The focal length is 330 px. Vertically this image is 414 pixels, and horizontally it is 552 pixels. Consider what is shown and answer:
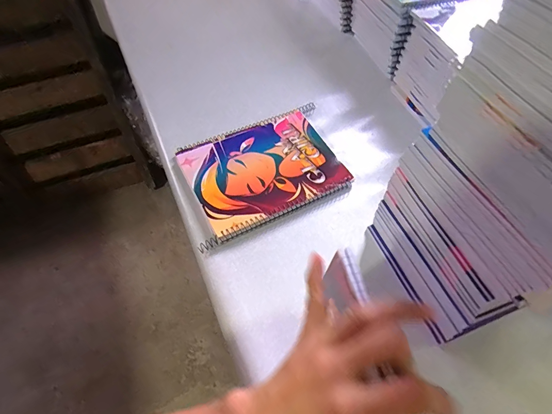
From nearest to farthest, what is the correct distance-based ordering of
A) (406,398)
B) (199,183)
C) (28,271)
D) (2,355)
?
(406,398) < (199,183) < (2,355) < (28,271)

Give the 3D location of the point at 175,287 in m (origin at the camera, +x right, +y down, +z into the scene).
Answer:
(-0.360, 0.288, 1.192)

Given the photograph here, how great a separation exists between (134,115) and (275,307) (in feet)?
3.377

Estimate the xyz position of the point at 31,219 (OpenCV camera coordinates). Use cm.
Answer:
(-99.0, 5.1, 135.2)

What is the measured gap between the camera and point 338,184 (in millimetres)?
445

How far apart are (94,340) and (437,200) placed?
1.201m

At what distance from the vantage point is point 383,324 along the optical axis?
197 millimetres

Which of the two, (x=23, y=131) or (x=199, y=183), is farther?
(x=23, y=131)

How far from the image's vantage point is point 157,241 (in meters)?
1.303

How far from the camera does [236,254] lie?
39.4 centimetres

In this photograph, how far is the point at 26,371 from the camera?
3.487 feet

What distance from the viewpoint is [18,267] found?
49.84 inches

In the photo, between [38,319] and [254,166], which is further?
[38,319]

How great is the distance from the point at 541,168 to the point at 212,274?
0.308 meters

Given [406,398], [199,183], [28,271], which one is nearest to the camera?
[406,398]

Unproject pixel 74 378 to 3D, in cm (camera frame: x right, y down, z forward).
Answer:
(-63.9, 54.3, 105.7)

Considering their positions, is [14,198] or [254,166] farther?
[14,198]

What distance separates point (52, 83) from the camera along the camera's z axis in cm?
108.9

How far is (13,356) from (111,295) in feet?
1.077

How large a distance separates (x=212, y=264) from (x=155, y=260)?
38.03 inches

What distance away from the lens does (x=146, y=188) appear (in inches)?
55.21

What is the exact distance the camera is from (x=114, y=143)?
4.171 ft

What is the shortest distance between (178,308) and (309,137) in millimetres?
903
